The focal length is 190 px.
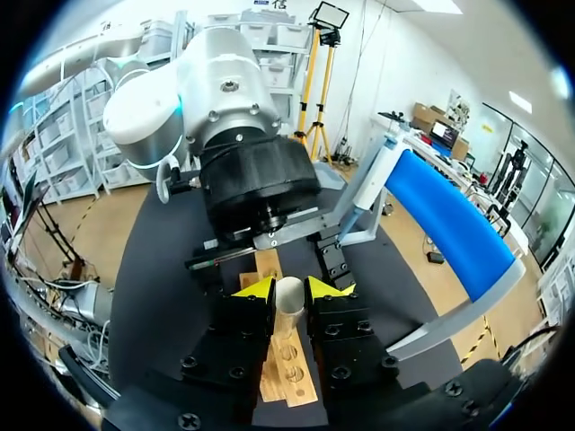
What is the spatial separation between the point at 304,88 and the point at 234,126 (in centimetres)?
166.5

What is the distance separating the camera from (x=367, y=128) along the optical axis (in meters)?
2.516

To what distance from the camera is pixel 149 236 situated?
376 mm

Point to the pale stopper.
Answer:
[289, 294]

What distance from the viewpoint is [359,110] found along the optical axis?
230.1 cm

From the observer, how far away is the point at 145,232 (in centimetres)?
38.3

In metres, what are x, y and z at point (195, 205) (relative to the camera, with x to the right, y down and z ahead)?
(-0.269, -0.013, 0.485)

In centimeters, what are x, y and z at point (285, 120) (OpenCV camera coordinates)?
(-7.4, -108.0, 212.8)

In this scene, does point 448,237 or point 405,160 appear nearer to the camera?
point 448,237

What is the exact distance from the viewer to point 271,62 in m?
1.225

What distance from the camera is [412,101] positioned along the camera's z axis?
2308mm

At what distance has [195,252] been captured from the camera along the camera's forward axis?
1.215ft

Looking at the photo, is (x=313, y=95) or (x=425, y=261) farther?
(x=313, y=95)

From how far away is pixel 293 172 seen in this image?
0.085m

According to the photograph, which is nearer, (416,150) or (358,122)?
(416,150)

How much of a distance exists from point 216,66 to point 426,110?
3.271 m

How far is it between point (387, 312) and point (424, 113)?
125.12 inches

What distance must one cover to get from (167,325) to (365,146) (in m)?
3.077
